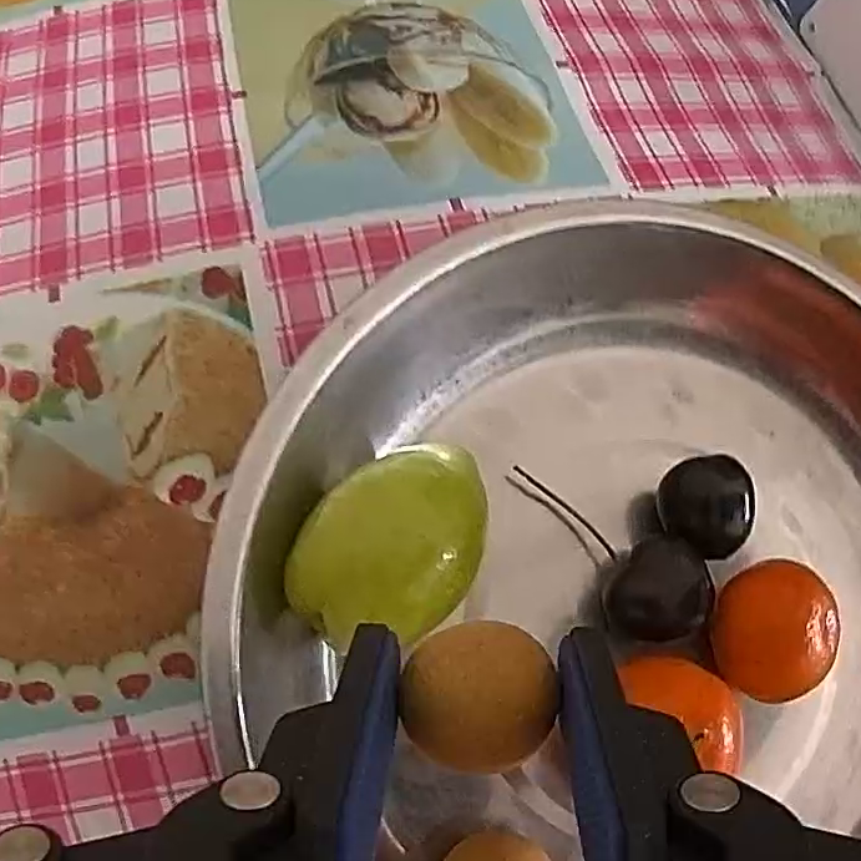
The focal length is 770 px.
Q: In terms of width, is the green fruit near (x=390, y=548) smaller than 6 centimetres?
A: yes
Q: Up or down in the image: which way must the steel bowl near (x=591, y=347) move to reach the tangerine near (x=667, y=684)?
A: down
Q: Which way does the steel bowl near (x=591, y=347) have to go in the picture to reach the round brown fruit near (x=480, y=689)? Up or down?
A: down
